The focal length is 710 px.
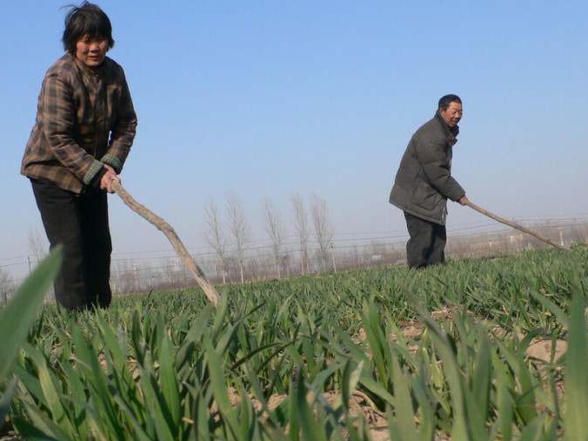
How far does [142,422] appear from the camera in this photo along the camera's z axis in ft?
4.00

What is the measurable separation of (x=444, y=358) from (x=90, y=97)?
4.09 m

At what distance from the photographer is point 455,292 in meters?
3.36

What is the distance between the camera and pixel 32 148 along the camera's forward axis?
455 cm

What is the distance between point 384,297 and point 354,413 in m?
2.14

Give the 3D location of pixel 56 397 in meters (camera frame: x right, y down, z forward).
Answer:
(-0.46, 0.34, 1.35)

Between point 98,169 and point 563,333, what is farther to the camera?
point 98,169

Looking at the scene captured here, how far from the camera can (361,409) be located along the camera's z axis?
63.5 inches

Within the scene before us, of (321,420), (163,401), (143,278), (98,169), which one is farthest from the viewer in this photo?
(143,278)

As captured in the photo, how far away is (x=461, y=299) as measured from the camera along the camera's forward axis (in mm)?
3252

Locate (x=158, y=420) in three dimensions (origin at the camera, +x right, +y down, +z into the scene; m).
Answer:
(-0.20, 0.30, 1.05)

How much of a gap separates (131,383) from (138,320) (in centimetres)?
83

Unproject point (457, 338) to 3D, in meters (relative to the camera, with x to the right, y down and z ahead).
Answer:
(0.43, 0.31, 1.91)

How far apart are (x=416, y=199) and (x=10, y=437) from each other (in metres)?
6.85

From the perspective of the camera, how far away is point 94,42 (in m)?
4.28

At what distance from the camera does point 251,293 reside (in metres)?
3.88

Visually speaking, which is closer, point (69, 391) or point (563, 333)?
point (69, 391)

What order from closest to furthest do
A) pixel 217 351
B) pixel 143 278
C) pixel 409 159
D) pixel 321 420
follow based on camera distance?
1. pixel 321 420
2. pixel 217 351
3. pixel 409 159
4. pixel 143 278

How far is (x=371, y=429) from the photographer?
56.9 inches

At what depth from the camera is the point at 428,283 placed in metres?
3.99

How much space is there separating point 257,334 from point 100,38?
283 centimetres

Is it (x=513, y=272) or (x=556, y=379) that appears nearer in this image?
(x=556, y=379)

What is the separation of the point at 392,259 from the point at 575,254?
35.1 meters
